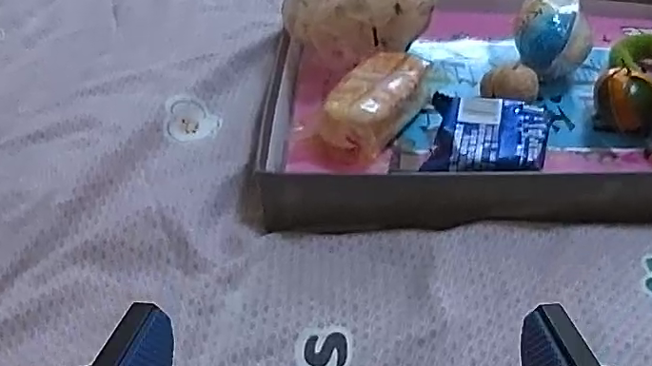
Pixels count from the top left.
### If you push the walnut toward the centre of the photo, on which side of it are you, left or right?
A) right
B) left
A

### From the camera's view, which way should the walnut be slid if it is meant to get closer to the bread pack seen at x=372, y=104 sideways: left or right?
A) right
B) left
B

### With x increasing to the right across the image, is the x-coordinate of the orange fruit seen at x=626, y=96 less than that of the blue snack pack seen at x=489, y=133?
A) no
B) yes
A

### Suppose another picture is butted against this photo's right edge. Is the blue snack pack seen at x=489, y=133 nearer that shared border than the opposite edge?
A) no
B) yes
B

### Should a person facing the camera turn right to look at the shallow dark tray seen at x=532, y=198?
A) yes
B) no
B

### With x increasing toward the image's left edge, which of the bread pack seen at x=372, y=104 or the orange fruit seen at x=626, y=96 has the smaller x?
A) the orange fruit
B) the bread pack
A

